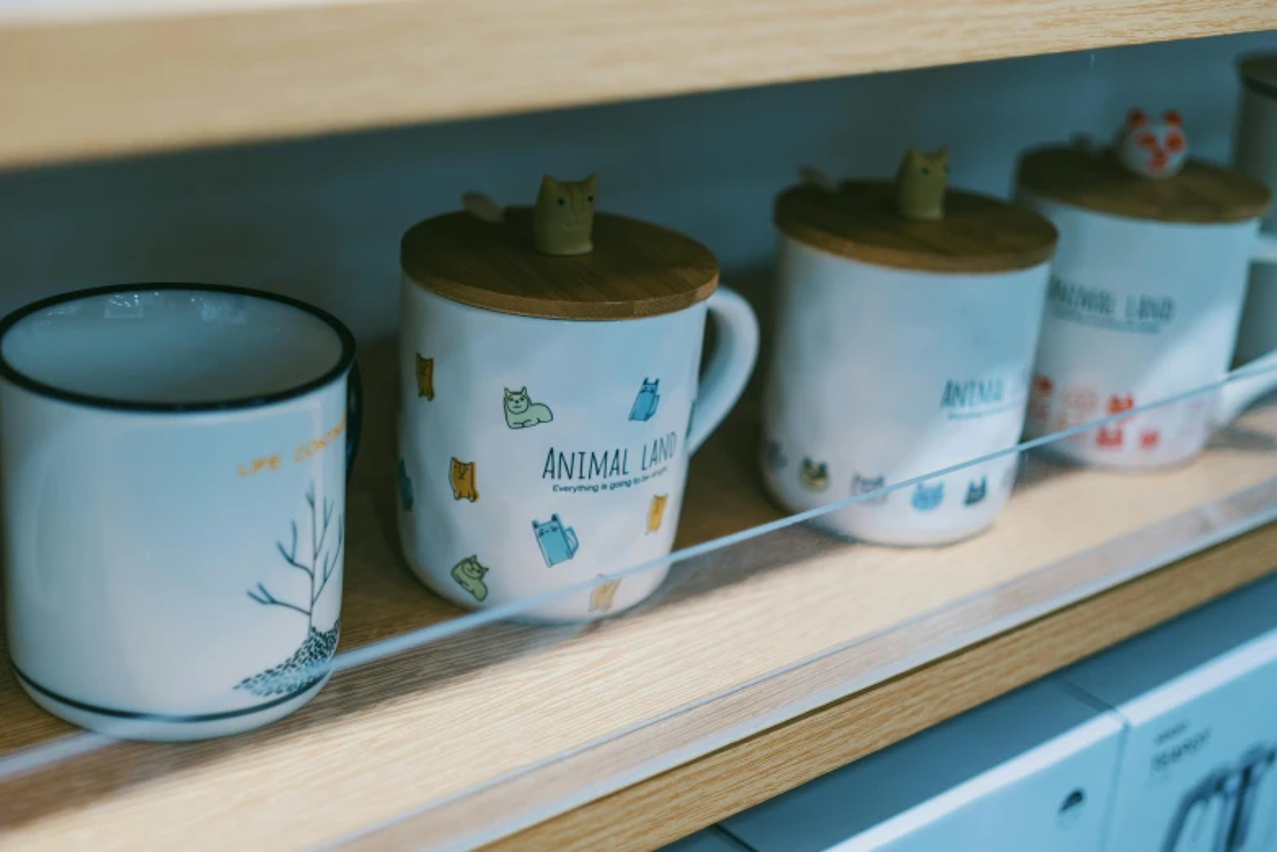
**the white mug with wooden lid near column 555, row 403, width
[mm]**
Maybe 112 millimetres.

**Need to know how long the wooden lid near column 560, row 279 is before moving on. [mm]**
Roughly 85 millimetres at its longest.

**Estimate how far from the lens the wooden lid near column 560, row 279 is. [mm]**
I'd say 555 millimetres.

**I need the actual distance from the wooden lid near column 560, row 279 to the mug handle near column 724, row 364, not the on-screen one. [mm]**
~83 millimetres

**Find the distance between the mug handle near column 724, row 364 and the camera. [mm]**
Its depth is about 621 millimetres.

